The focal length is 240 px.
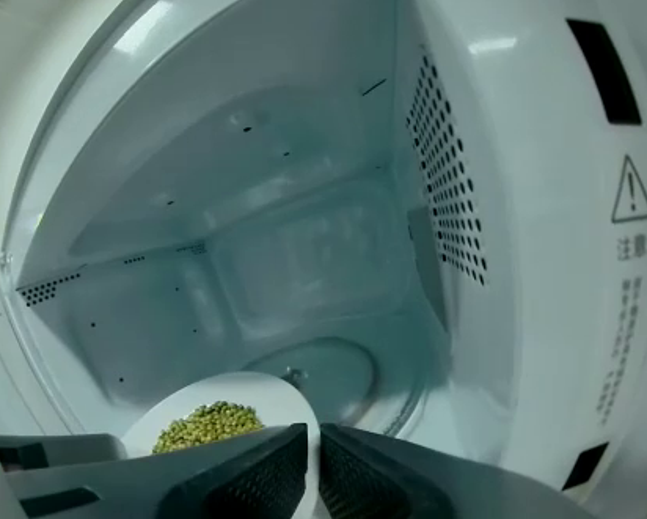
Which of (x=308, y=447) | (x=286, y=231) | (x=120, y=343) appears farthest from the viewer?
(x=286, y=231)

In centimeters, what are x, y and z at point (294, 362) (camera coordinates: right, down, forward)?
(-3.2, 11.2, 24.2)

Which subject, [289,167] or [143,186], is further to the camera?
[289,167]

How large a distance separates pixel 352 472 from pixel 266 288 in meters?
0.305

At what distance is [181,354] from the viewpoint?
0.876 feet

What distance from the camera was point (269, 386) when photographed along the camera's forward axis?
0.440ft

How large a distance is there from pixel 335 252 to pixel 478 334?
0.834 feet

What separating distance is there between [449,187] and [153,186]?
0.192 m

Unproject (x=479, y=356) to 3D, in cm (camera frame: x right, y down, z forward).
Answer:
(5.4, 3.1, 6.8)

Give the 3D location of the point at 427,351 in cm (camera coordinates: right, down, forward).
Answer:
(9.2, 7.7, 18.7)

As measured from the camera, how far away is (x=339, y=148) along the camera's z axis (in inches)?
8.00

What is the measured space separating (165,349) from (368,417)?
0.259 m

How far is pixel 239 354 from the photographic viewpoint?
30.5cm

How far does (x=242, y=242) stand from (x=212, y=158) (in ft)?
0.643

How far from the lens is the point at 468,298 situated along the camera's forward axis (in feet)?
0.246

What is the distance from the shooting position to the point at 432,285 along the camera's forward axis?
0.482 ft

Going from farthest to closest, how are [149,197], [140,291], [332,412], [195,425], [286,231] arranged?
1. [286,231]
2. [140,291]
3. [149,197]
4. [332,412]
5. [195,425]

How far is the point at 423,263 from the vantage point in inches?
6.82

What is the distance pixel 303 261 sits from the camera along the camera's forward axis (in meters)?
0.331

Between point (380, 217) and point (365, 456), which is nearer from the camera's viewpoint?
point (365, 456)

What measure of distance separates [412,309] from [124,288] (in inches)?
13.34

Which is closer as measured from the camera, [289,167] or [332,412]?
[332,412]

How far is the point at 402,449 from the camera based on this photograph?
0.069 metres
